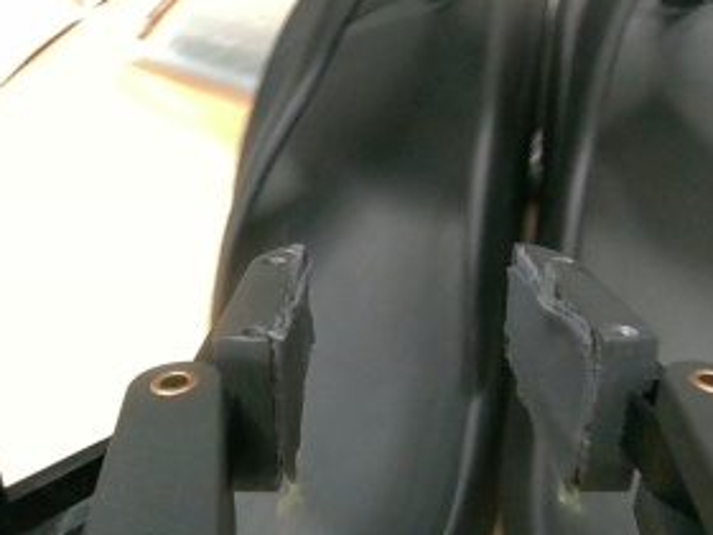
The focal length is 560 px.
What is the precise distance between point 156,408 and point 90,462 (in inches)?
0.43

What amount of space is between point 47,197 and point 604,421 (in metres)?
0.287

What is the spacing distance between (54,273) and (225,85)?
0.121m

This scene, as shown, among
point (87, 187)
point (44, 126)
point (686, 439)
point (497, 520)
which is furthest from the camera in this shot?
point (44, 126)

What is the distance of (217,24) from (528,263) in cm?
26.7

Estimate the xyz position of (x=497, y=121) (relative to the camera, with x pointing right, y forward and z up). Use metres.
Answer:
(0.045, 0.176, 0.047)

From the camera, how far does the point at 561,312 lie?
8.1 centimetres

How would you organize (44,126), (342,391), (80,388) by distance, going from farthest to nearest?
(44,126), (80,388), (342,391)

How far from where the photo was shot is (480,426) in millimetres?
155

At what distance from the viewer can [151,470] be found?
0.057 m

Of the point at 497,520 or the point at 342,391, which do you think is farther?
the point at 342,391

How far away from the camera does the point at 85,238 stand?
0.852ft

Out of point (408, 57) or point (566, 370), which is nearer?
point (566, 370)

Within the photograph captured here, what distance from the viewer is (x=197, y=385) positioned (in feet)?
0.231

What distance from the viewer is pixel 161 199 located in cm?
25.8

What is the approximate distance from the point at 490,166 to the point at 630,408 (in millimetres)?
112

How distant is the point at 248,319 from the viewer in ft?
0.252

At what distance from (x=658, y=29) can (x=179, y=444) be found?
10.10 inches

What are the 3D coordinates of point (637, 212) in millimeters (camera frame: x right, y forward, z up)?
(103, 201, 20)

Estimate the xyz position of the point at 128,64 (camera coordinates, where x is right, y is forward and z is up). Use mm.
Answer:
(-129, 313, 115)

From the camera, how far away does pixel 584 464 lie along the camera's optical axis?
76mm

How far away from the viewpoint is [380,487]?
0.161 metres

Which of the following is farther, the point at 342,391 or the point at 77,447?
the point at 77,447
